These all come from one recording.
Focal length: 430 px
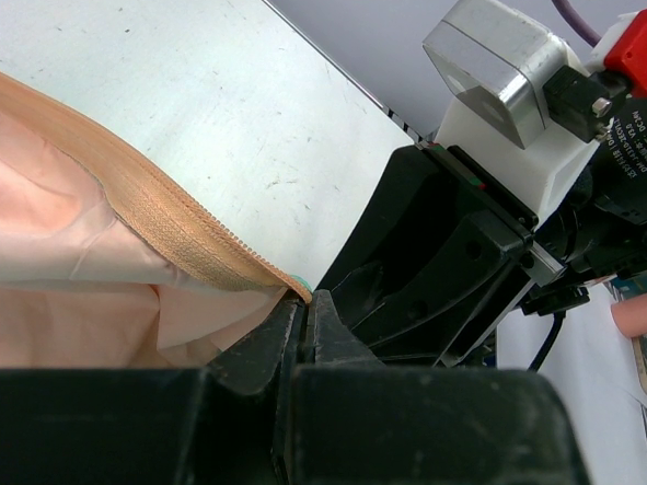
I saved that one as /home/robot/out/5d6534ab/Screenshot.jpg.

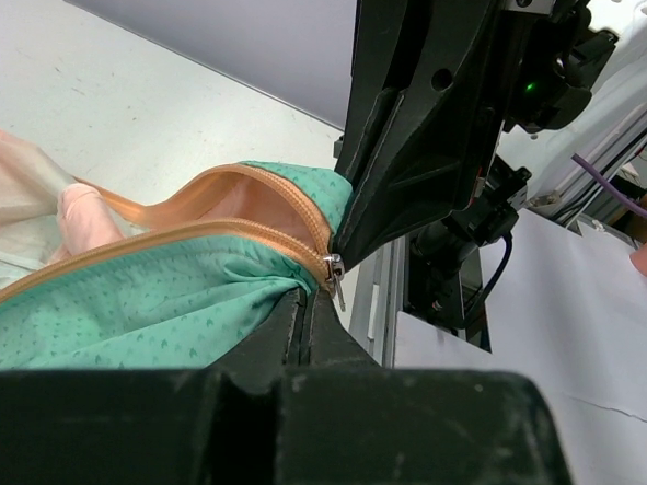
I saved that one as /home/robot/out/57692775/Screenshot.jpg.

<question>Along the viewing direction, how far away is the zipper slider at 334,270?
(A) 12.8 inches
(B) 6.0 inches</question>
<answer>(B)</answer>
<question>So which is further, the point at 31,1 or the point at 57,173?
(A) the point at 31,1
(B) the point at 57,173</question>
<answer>(A)</answer>
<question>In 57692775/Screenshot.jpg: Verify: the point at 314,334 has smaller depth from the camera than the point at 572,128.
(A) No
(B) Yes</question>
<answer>(B)</answer>
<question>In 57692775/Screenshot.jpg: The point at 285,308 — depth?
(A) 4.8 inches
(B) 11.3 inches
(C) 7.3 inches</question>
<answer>(A)</answer>
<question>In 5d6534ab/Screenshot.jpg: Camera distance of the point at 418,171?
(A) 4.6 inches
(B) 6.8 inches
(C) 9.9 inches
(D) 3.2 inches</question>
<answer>(B)</answer>
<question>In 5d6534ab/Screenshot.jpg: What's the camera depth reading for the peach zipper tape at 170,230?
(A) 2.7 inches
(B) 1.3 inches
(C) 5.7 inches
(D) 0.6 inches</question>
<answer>(C)</answer>
